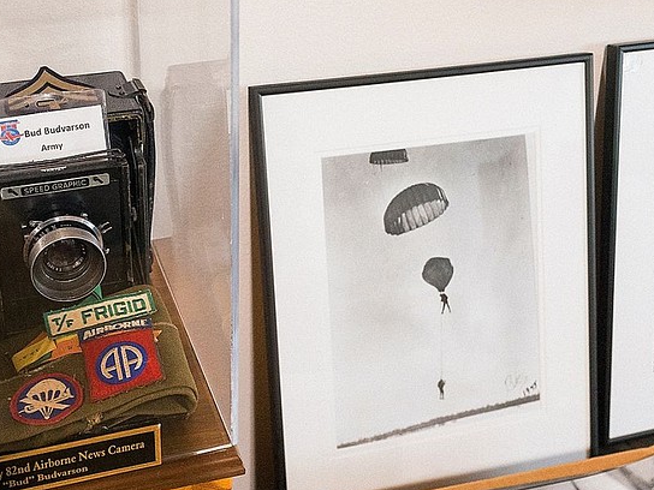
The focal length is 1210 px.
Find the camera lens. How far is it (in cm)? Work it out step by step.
Pixel: (65, 257)
Endpoints: (65, 216), (65, 302)
Size in pixels = 302 − 216 = 86 px
Actual size ≈ 6.0 cm
Depth = focal length × actual size ÷ size in pixels = 1210 × 6.0 ÷ 86 = 84.4 cm
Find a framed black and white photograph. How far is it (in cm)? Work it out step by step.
Pixel: (423, 274)
Endpoints: (398, 489), (453, 67)
Size in pixels = √((453 − 398)² + (489 − 67)²) = 426 px
Actual size ≈ 41.9 cm
Depth = focal length × actual size ÷ size in pixels = 1210 × 41.9 ÷ 426 = 119.0 cm
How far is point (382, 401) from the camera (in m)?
1.202
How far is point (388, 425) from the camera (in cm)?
120.9
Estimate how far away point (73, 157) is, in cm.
83.0
